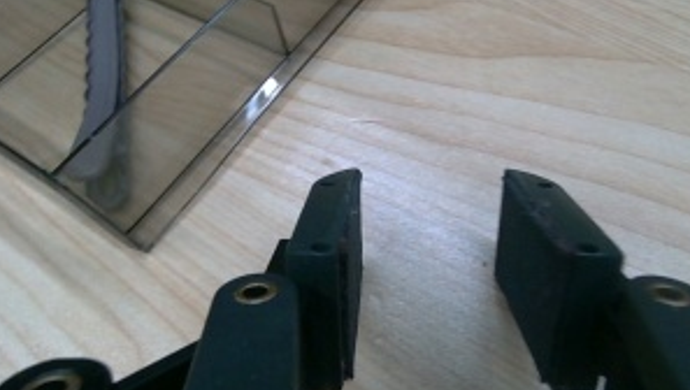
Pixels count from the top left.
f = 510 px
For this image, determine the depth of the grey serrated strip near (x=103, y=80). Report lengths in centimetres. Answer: roughly 14.5 centimetres
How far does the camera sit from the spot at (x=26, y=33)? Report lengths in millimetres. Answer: roughly 168 millimetres
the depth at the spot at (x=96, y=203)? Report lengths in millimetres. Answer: roughly 110 millimetres
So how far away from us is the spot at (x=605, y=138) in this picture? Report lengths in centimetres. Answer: roughly 12.1 centimetres
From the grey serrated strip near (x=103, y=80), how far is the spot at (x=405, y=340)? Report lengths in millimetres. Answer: roughly 109 millimetres
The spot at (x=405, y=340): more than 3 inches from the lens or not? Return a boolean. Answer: true
